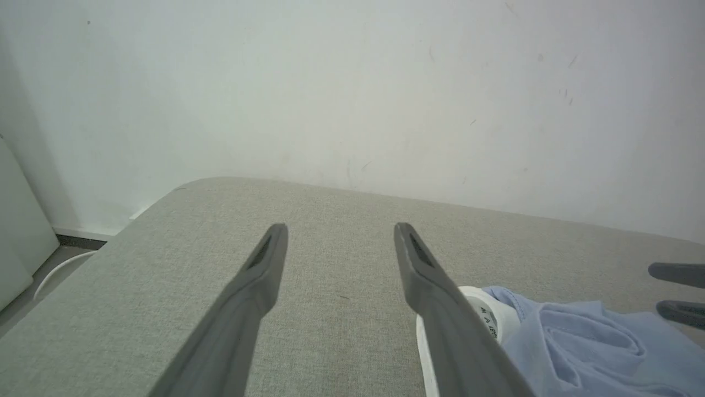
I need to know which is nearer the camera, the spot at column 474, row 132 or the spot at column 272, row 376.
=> the spot at column 272, row 376
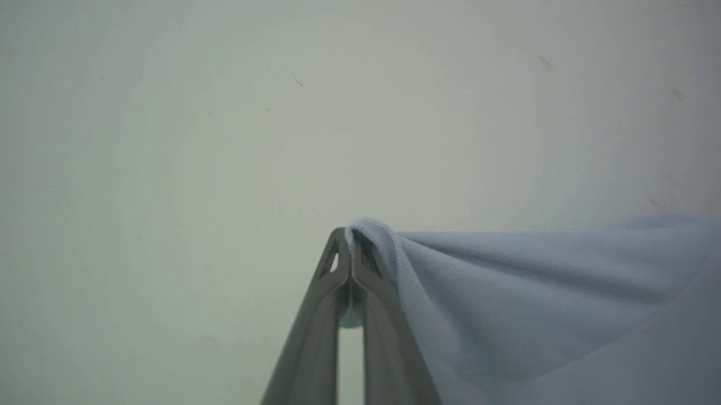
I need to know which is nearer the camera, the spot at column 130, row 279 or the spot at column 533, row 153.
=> the spot at column 533, row 153
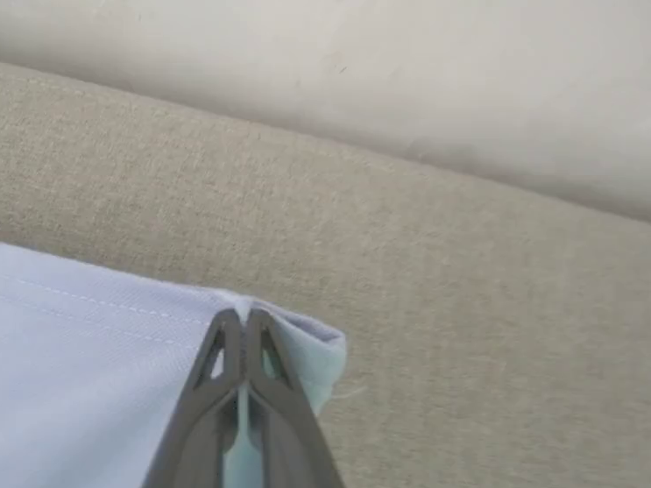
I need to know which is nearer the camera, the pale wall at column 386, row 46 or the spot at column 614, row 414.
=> the spot at column 614, row 414
